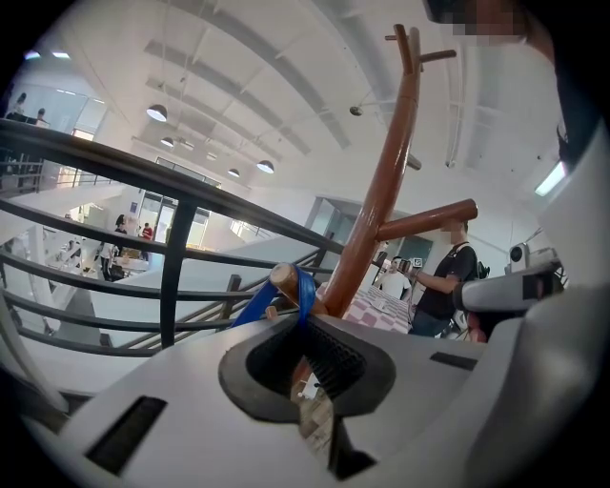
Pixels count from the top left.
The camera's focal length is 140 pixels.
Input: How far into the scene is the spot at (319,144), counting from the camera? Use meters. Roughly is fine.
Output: 3.6 metres.
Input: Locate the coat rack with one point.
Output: (387,181)
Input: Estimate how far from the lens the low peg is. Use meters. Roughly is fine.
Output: 0.1 metres.
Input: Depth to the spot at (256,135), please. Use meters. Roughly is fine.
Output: 3.9 metres.
